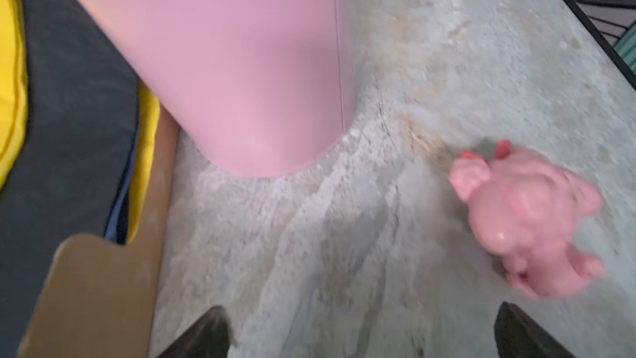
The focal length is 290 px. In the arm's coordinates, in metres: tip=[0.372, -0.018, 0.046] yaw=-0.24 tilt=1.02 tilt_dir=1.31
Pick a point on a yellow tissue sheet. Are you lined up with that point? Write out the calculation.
Yellow tissue sheet: at (150, 113)
Going straight down, the gripper lands at: (355, 329)
Gap right in the picture ≈ -0.109 m
Gap up in the picture ≈ 0.094 m
Picture right, in the arm's axes = (cos(yaw), sin(yaw)) = (cos(-0.24), sin(-0.24)) = (0.971, -0.238)
Picture up, in the arm's axes = (-sin(yaw), cos(yaw)) = (0.238, 0.971)
Move = gap right × picture right + gap up × picture up = -0.109 × (0.971, -0.238) + 0.094 × (0.238, 0.971) = (-0.083, 0.117) m
Target = tip + move = (0.372, -0.018) + (-0.083, 0.117) = (0.289, 0.099) m
Distance to move = √((-0.083)² + 0.117²) = 0.143 m
Lined up (within 0.02 m)? 0.143 ≥ 0.02, so no
